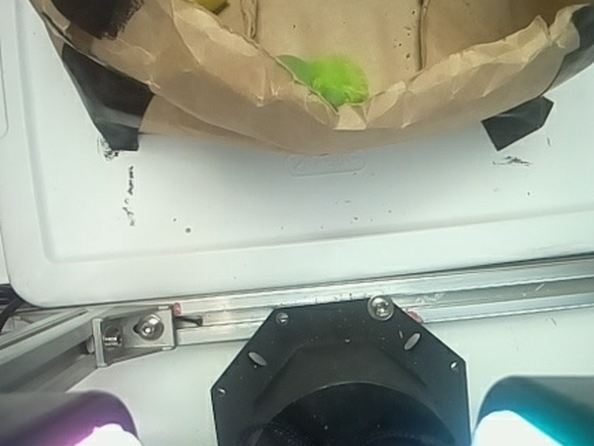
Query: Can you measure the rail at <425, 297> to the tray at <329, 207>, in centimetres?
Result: 7.9 cm or so.
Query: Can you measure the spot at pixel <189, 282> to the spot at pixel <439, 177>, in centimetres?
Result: 16.6 cm or so.
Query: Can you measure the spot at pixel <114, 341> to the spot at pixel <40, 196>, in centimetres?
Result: 10.4 cm or so.
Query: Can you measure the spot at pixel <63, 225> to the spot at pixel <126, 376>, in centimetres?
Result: 10.2 cm or so.
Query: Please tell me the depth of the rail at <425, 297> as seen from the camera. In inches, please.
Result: The rail at <425, 297> sits about 10.7 in away.
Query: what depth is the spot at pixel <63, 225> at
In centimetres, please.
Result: Approximately 27.9 cm.
